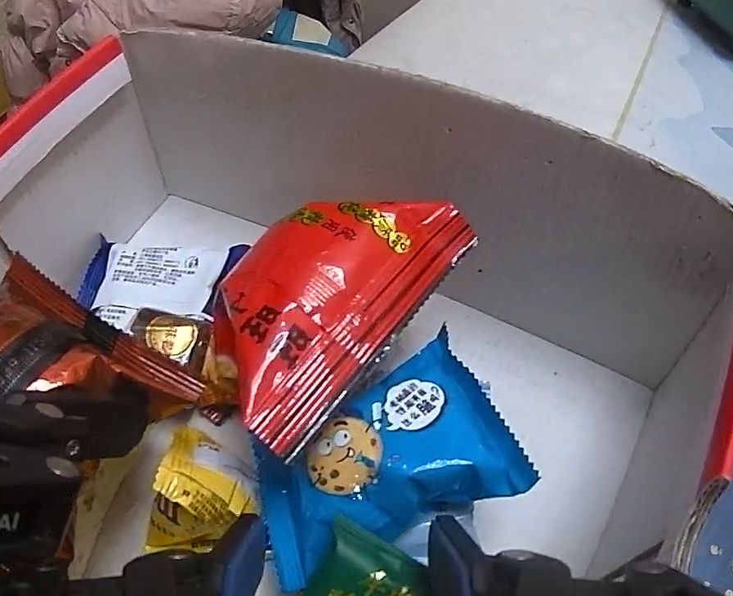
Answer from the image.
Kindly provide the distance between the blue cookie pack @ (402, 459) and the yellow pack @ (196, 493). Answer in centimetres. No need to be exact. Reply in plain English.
About 7 cm.
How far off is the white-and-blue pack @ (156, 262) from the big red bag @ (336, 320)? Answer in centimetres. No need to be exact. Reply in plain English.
They're about 13 cm apart.
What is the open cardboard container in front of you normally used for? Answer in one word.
Storage
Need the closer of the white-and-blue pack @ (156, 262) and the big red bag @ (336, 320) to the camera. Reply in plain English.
Looks like the big red bag.
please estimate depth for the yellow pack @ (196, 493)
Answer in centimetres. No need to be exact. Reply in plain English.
18 cm, roughly.
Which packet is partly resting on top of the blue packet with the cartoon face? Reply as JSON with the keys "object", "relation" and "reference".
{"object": "red packet", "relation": "on", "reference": "blue packet"}
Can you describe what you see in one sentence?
An open cardboard box with a white interior and red edges holds several colourful sealed packets, including red, blue, yellow, green and orange ones, with black gripper parts visible at the edge of the view.
